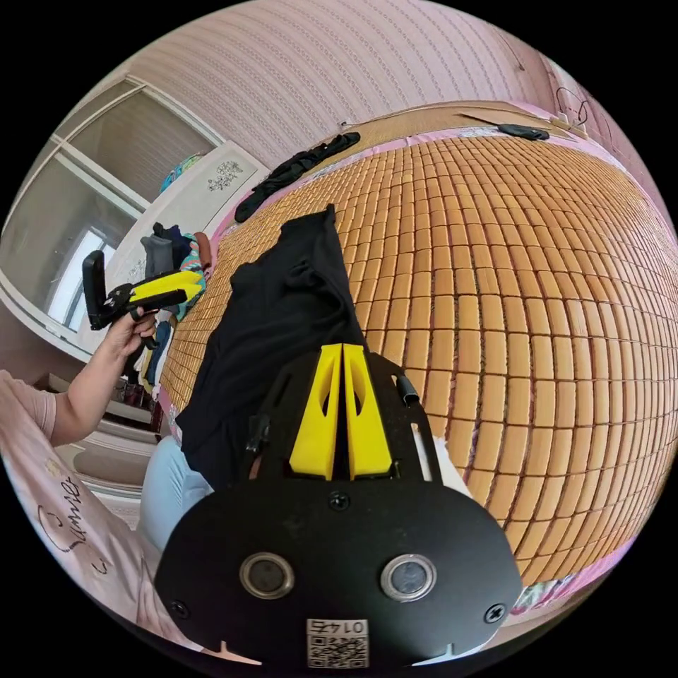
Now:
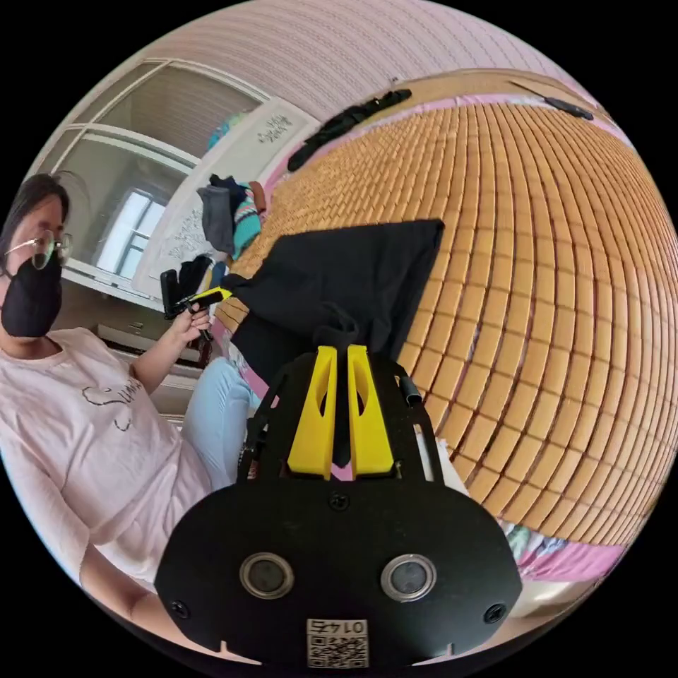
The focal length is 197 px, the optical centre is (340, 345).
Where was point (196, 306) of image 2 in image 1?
moved
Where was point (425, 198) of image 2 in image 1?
[386, 253]
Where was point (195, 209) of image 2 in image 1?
[141, 260]
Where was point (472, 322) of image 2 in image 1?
[467, 418]
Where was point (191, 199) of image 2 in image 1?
[137, 249]
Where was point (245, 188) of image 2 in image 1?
[190, 240]
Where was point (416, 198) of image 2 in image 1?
[375, 255]
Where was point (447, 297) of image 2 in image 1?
[432, 389]
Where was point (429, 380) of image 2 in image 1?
hidden
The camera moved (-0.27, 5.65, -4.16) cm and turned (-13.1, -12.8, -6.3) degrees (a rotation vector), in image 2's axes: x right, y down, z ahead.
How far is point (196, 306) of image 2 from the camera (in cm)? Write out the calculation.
Match in image 1: it moved, so can't triangulate
Depth ~ 36.3 cm
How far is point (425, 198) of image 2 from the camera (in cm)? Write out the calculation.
Match in image 1: (386, 253)
Lens distortion: too large to triangulate
Depth ~ 21.7 cm
